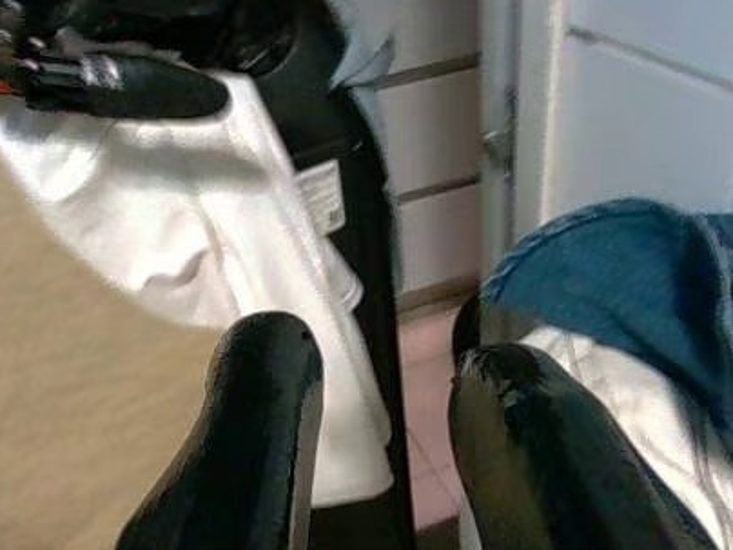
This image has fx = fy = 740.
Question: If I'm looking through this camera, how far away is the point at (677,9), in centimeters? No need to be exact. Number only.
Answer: 32

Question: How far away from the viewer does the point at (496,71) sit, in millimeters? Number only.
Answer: 445

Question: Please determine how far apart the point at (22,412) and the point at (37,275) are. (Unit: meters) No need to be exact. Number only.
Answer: 0.09

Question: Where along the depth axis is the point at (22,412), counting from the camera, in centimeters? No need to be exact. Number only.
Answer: 43

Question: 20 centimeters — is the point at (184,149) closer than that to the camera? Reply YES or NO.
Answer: NO

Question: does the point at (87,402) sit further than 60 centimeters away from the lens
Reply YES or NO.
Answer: NO

